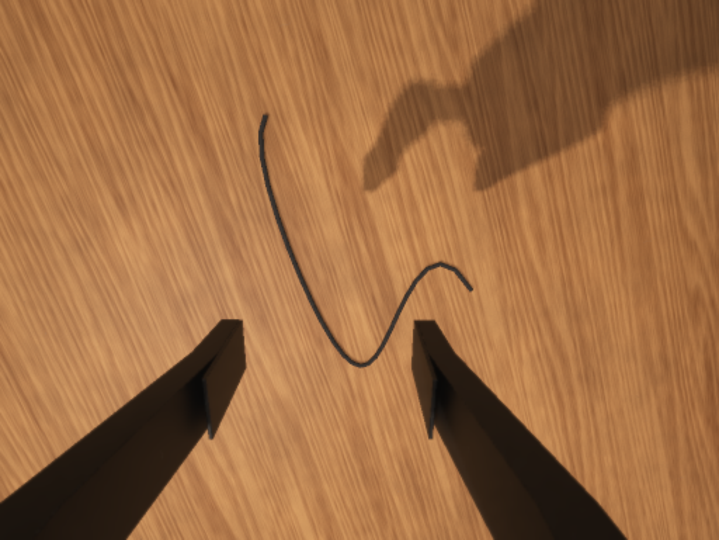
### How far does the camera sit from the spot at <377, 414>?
About 34.6cm.

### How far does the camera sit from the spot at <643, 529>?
About 38.2cm.

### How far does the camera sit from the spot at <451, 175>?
About 30.8cm.

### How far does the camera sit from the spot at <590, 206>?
About 31.7cm.

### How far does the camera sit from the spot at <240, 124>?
About 29.4cm.

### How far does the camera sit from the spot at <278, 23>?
About 28.2cm.

